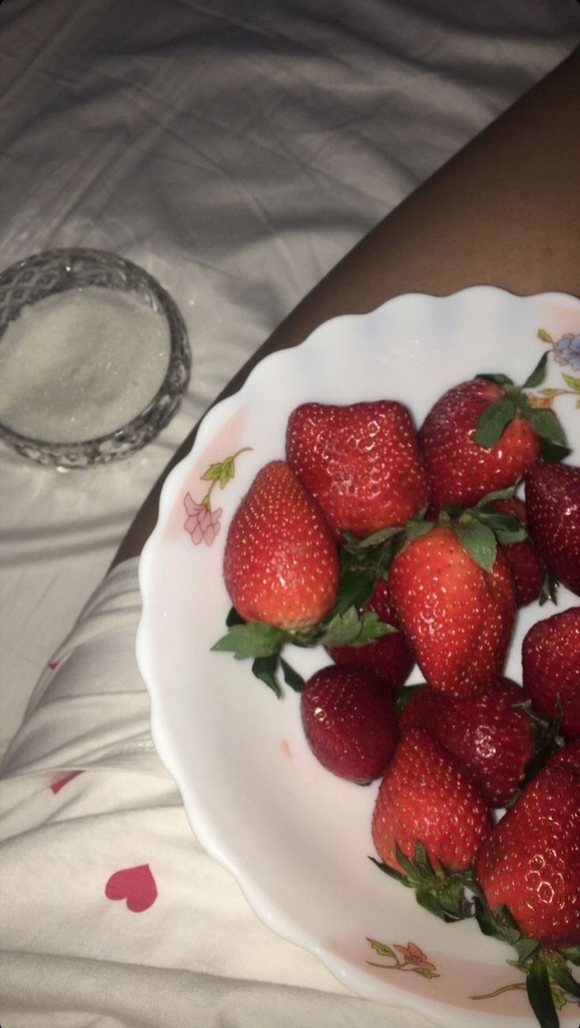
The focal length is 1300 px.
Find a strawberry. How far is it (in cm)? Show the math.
Pixel: (453, 611)
Endpoints: (428, 530), (477, 691)
Size in the image = sqrt((477 - 428)**2 + (691 - 530)**2) = 168 px
Actual size ~ 4.5 cm
Depth = focal length * actual size / size in the image = 1300 * 4.5 / 168 = 34.8 cm
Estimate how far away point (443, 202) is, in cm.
43.7
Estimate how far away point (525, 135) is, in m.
0.434
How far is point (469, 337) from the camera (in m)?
0.375
